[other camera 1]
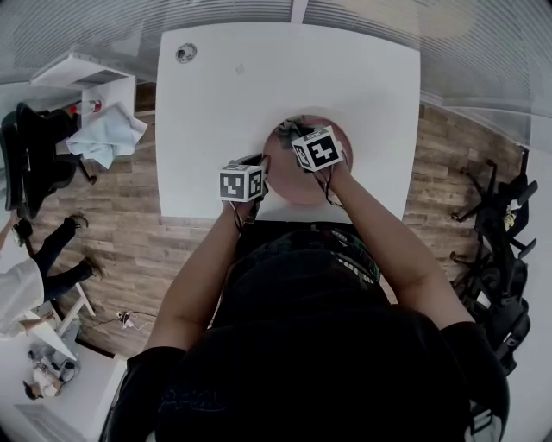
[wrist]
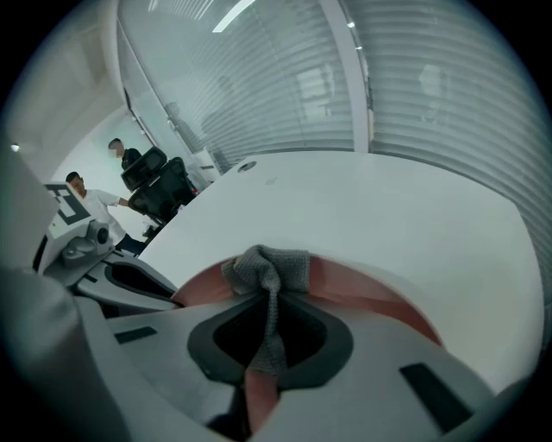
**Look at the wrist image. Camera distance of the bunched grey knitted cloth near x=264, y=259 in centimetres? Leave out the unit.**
11.1

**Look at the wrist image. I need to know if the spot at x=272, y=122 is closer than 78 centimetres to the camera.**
Yep.

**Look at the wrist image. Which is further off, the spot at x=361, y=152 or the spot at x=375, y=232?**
spot at x=361, y=152

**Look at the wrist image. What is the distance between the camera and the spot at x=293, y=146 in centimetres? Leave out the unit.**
37.0

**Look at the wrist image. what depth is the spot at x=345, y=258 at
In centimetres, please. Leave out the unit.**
12.0

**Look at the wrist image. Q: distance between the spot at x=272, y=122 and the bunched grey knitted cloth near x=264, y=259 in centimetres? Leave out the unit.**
41.0

